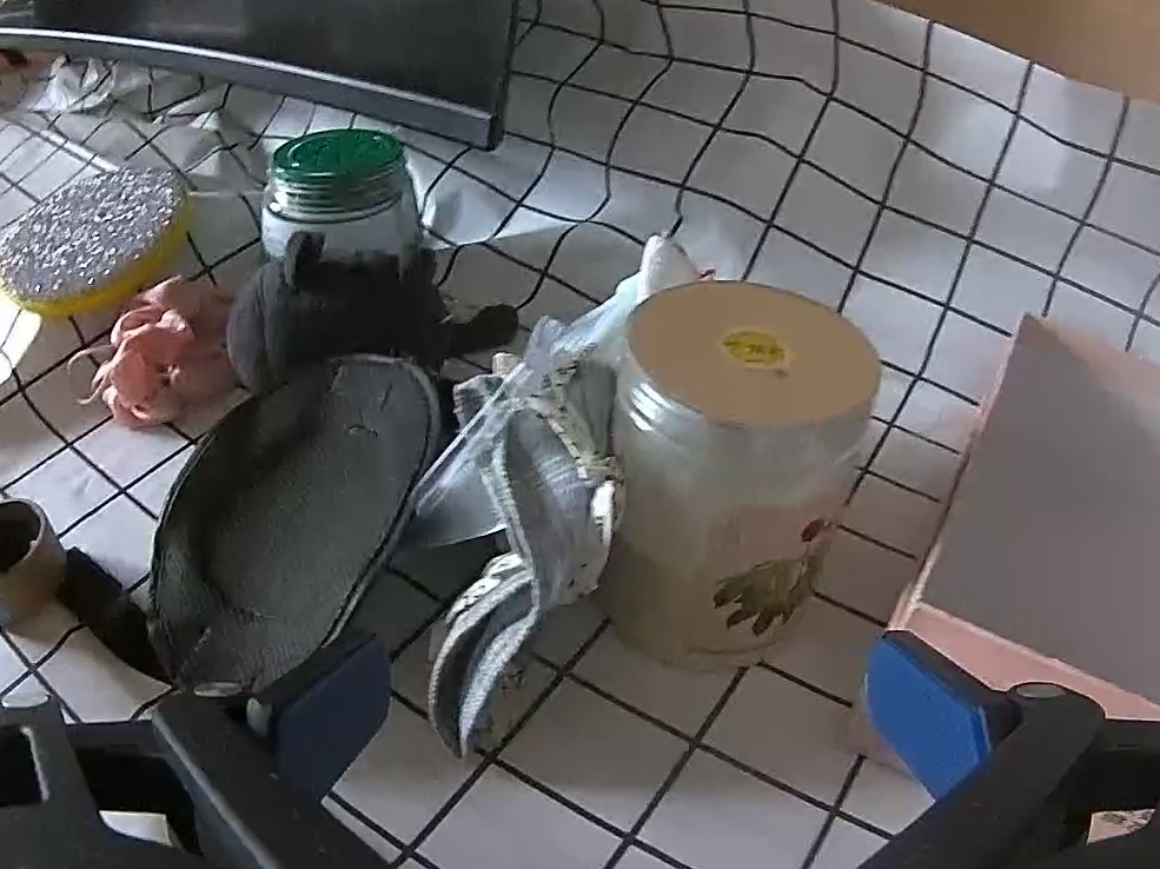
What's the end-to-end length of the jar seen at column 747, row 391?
12.0 cm
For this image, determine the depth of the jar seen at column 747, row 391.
22.8 cm
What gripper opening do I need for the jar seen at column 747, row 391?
6.5 cm
